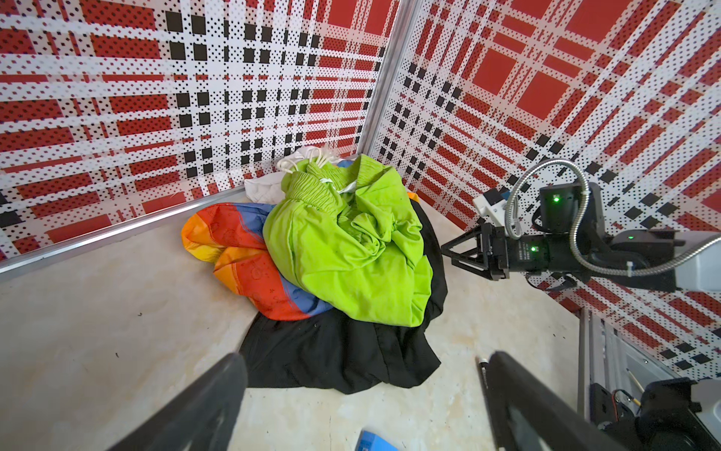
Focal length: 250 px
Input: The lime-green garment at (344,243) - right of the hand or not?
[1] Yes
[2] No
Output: 2
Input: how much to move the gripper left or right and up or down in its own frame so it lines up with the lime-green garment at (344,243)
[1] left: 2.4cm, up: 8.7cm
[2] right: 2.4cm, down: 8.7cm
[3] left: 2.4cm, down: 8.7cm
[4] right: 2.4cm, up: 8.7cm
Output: 3
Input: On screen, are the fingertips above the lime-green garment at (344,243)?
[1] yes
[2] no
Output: 2
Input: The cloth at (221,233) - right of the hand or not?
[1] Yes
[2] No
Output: 2
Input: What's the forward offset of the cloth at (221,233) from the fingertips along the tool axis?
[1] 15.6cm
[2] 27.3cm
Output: 2
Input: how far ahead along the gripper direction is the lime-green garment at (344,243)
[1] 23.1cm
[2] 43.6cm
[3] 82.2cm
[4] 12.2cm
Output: 1
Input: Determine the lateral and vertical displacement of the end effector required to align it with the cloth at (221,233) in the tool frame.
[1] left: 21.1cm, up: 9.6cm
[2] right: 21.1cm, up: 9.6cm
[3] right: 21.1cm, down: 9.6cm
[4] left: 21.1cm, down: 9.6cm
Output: 4
